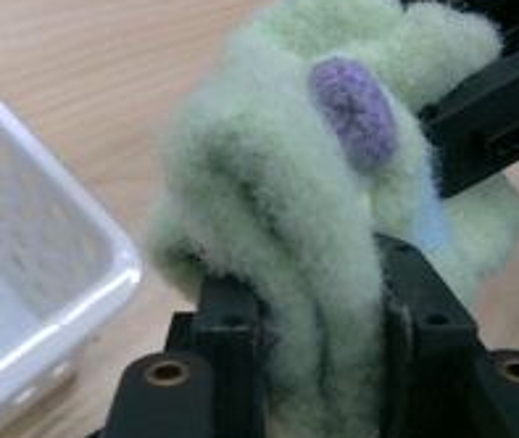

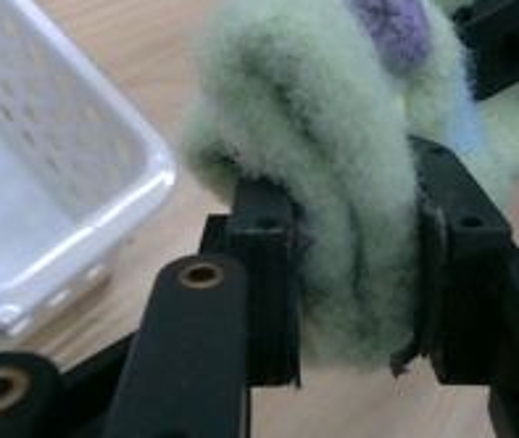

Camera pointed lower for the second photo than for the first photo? Yes.
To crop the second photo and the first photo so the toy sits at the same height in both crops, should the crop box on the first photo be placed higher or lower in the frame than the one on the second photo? Lower.
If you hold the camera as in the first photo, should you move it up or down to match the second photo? Down.
